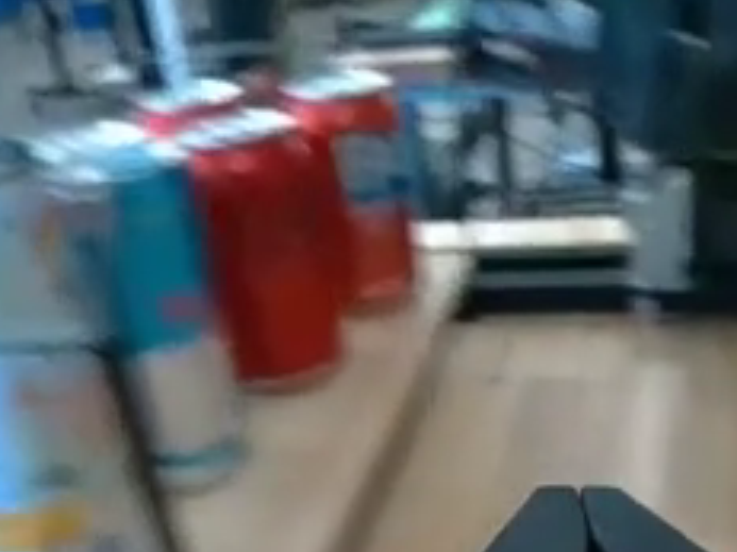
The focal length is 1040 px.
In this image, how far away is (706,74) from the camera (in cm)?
36.0

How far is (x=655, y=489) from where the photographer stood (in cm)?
45.4

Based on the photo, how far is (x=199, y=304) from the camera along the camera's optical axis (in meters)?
0.41

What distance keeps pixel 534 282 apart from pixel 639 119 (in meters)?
0.31

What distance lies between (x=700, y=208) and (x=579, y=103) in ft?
0.80

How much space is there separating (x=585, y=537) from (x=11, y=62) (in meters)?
4.56

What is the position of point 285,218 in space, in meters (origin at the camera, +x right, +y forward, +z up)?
(-0.035, 0.475, 0.025)

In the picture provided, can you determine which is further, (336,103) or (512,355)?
(512,355)

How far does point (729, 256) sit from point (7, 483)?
43.6cm

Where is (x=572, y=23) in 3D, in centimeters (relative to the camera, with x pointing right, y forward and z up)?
(7.9, 39.8, 9.6)

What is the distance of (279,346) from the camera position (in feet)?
1.61

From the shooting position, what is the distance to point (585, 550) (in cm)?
8.6

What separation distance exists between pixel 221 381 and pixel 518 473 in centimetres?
15.1

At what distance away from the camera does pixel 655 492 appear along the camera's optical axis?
1.480ft

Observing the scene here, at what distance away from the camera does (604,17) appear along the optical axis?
380mm

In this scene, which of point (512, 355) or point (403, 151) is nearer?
point (403, 151)

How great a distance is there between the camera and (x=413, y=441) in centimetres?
53.1

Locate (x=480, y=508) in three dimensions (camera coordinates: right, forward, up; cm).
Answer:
(5.2, 46.4, -10.6)

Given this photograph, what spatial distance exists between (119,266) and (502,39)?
17.1cm

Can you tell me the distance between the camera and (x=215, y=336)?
1.405 ft
